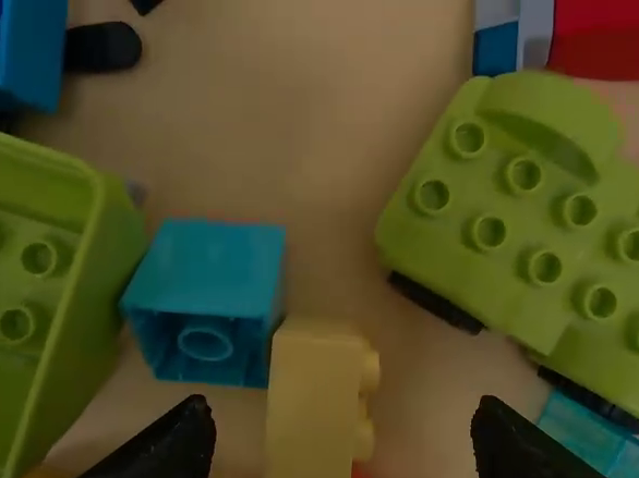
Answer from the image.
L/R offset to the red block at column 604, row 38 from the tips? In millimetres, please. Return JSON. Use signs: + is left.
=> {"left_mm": -70}
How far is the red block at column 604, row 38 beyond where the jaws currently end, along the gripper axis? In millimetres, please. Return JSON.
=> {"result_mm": 57}
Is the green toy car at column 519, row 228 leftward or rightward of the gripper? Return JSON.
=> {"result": "right"}
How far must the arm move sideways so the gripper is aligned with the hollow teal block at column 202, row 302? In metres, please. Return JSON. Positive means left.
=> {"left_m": 0.031}
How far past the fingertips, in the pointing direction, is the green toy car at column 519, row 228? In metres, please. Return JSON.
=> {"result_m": 0.029}
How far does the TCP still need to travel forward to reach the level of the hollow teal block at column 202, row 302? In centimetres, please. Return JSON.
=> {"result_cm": 1.1}
